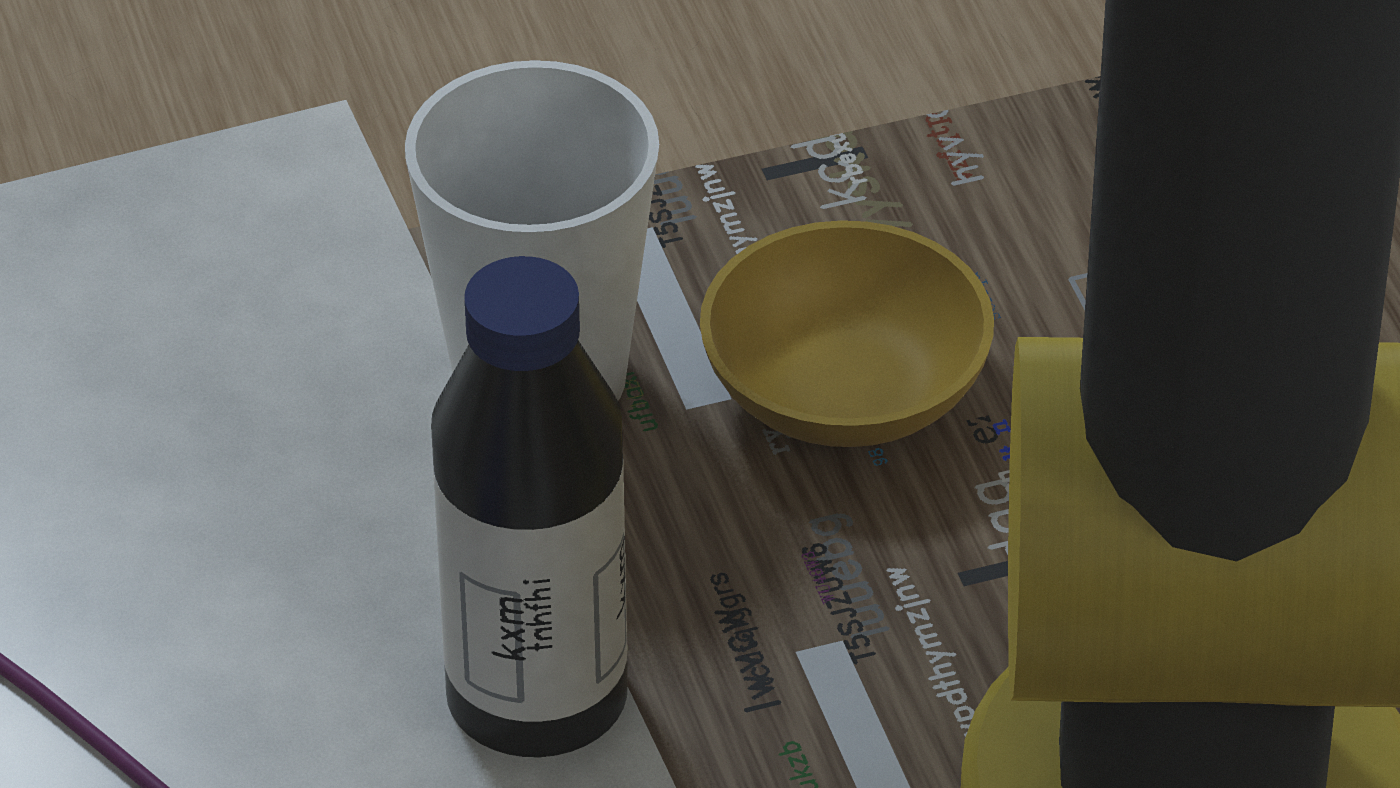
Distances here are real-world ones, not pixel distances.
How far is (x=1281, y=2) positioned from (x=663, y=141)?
1453 mm

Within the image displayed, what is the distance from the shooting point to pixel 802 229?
5.493ft

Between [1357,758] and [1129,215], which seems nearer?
[1129,215]

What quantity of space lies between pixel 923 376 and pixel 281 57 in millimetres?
1125

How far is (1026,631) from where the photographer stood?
1412 mm

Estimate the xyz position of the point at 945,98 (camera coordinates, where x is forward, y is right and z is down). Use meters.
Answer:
(2.720, 0.119, -0.143)

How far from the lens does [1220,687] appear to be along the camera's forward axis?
1.427 meters

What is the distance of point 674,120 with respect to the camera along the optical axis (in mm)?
2710

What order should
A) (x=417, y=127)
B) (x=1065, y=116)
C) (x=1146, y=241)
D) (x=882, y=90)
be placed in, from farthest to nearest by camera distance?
(x=882, y=90) → (x=1065, y=116) → (x=417, y=127) → (x=1146, y=241)

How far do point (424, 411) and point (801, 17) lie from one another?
1.130 m

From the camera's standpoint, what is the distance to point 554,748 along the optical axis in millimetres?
1559

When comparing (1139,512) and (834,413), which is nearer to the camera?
(1139,512)

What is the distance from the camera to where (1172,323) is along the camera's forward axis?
1344 millimetres

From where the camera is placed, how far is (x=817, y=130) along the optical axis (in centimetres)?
270.4

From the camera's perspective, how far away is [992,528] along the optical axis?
1625mm

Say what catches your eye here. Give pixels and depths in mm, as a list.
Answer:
- bottle (530, 520): 1494 mm
- cup (534, 175): 1648 mm

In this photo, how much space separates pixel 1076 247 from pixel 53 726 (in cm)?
35.4

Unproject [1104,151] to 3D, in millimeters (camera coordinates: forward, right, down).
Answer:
(1331, 96, -57)
